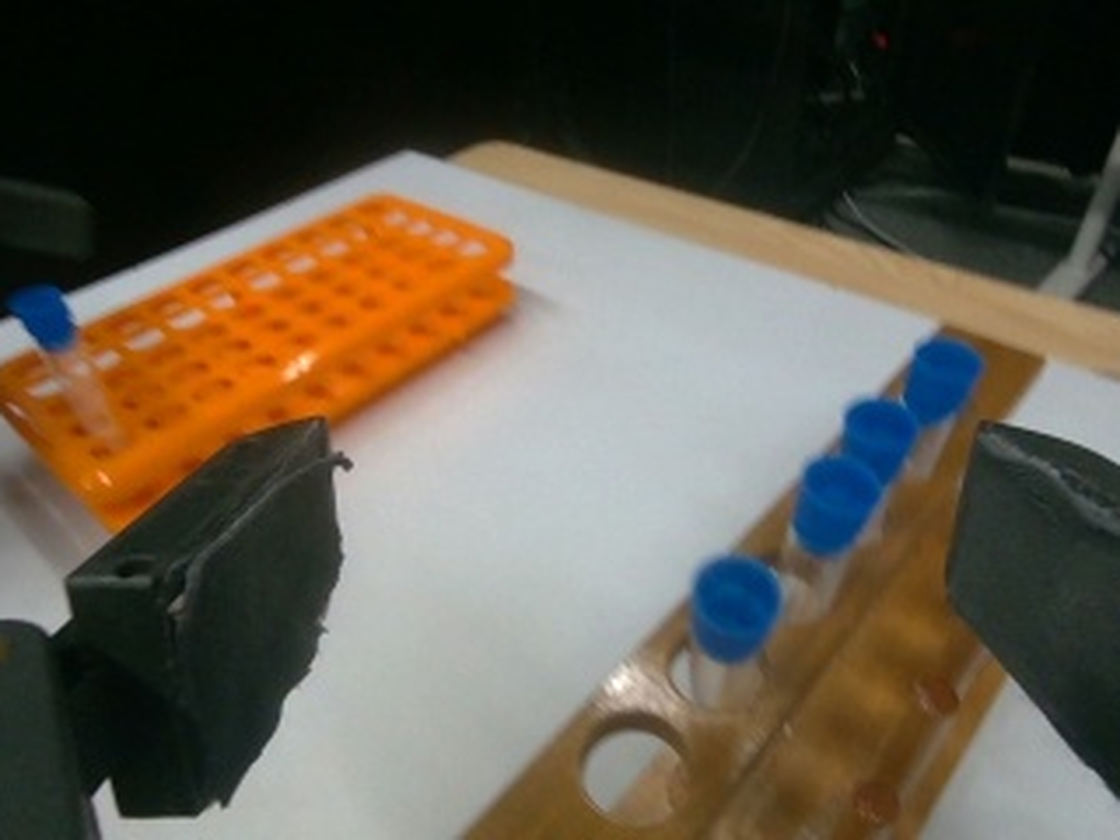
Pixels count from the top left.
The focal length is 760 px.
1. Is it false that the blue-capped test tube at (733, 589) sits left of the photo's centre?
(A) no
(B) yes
B
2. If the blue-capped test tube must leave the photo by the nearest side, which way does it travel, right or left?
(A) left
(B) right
B
